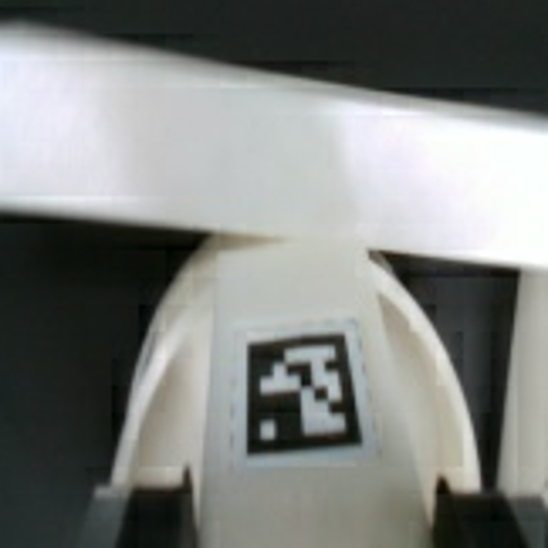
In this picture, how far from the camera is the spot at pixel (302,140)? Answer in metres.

0.126 metres.

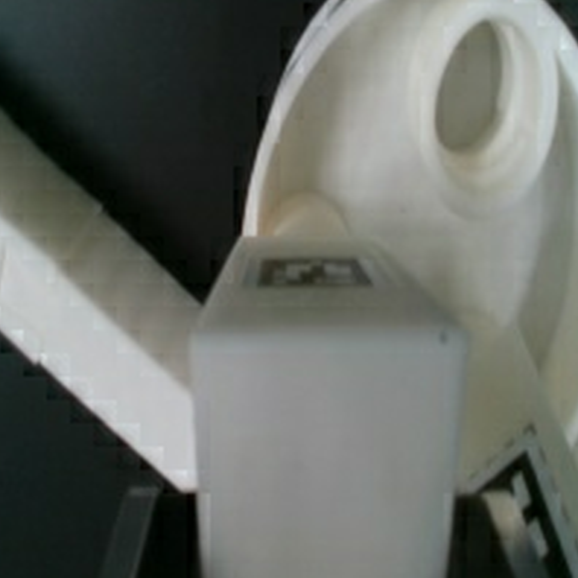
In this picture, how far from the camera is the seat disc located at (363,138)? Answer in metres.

0.145 metres.

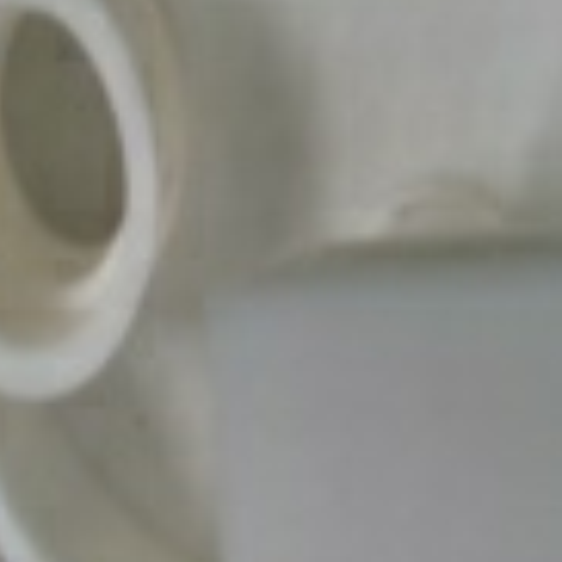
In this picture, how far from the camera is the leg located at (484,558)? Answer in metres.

0.065 metres.

